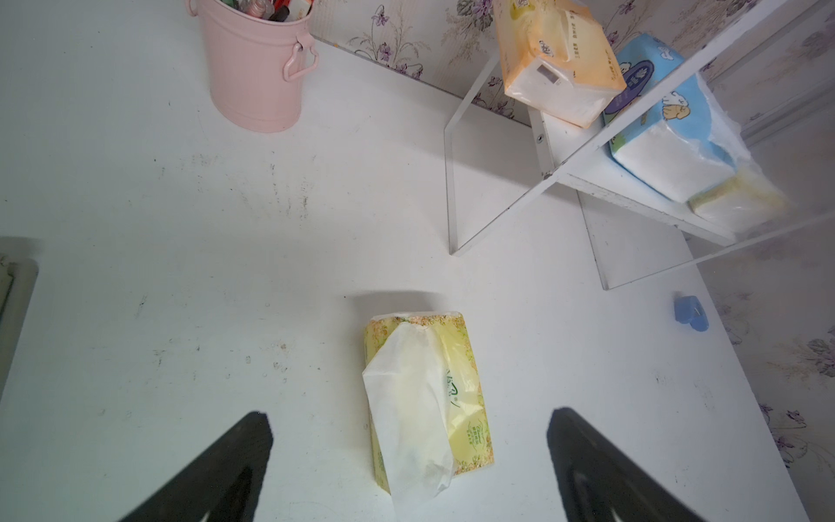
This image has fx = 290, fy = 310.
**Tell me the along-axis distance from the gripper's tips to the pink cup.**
Roughly 235 millimeters.

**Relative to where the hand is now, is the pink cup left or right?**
Left, no doubt.

